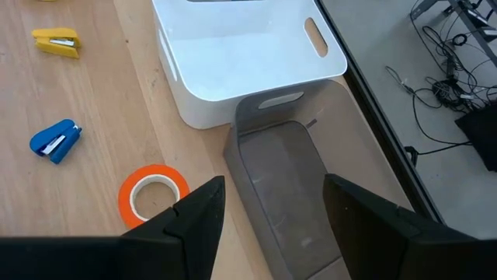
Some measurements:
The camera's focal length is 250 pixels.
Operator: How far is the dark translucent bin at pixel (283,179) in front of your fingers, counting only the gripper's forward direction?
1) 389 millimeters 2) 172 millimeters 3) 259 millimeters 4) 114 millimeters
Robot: 2)
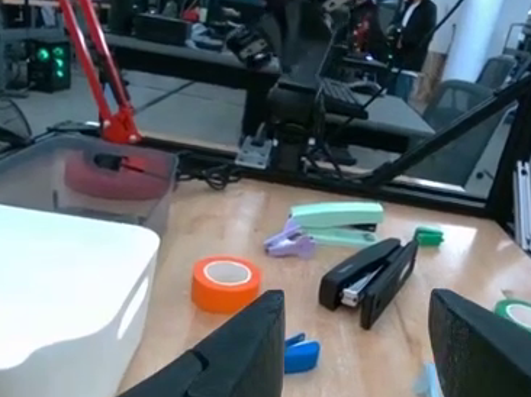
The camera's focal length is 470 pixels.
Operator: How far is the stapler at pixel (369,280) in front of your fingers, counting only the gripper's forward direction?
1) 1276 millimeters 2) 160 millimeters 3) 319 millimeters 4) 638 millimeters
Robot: 3)
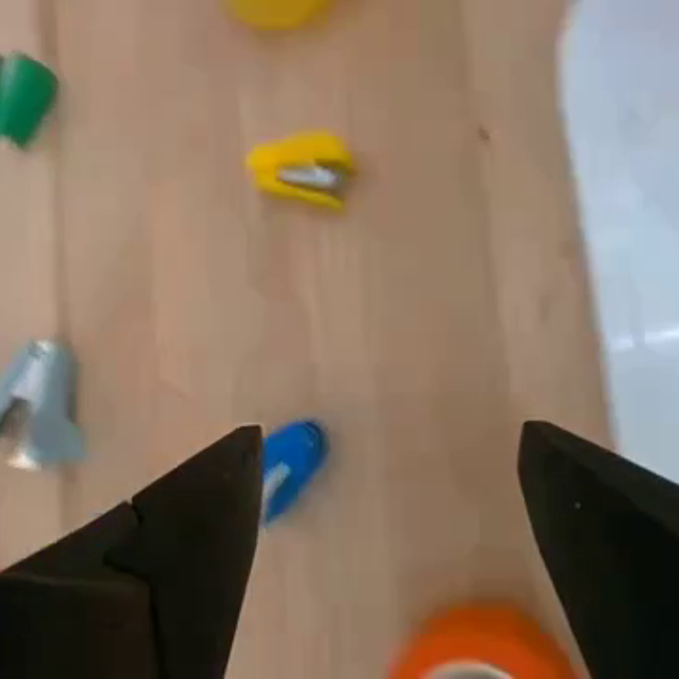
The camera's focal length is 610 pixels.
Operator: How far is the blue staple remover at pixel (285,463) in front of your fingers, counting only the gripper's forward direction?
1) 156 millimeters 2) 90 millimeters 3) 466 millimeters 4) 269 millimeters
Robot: 2)
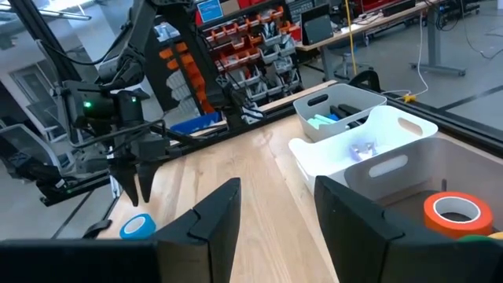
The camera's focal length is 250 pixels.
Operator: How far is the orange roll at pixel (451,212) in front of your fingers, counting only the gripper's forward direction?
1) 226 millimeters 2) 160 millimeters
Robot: 2)
